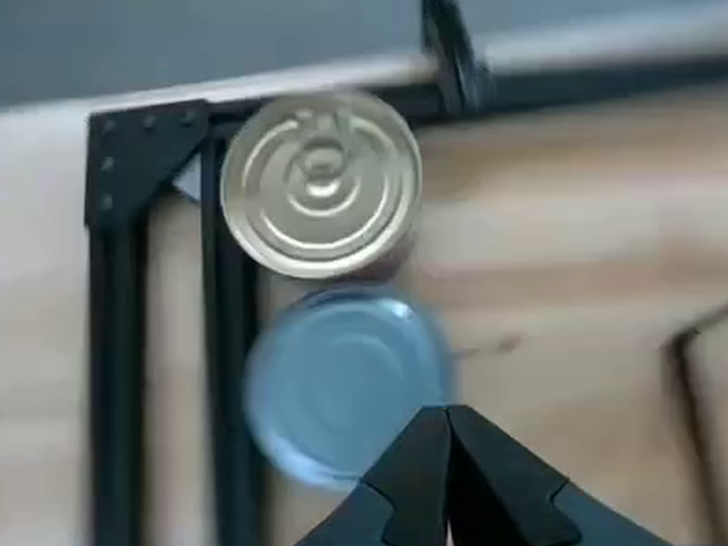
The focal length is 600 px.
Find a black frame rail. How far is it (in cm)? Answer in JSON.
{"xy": [227, 345], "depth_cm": 27.7}
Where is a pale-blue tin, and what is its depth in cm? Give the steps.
Pixel: (347, 386)
Edge pixels: (260, 448), (419, 310)
Span in pixels = √((419 − 260)² + (448 − 310)²) = 211 px
Actual span ≈ 8.7 cm
Distance = focal length × actual span ÷ span in pixels = 600 × 8.7 ÷ 211 = 24.7 cm
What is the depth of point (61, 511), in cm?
27.5
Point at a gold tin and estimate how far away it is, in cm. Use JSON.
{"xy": [323, 159], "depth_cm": 25.4}
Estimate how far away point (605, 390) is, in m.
0.266
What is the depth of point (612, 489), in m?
0.257
